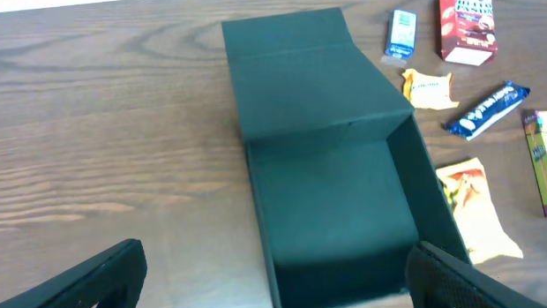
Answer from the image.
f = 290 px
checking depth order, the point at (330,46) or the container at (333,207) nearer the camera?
The container at (333,207).
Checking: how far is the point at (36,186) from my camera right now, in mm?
358 millimetres.
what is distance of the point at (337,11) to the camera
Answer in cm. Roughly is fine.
48 centimetres.
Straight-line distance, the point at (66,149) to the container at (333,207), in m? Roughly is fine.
0.36 metres.
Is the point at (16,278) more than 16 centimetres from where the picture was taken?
Yes.
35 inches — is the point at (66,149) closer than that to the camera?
Yes.
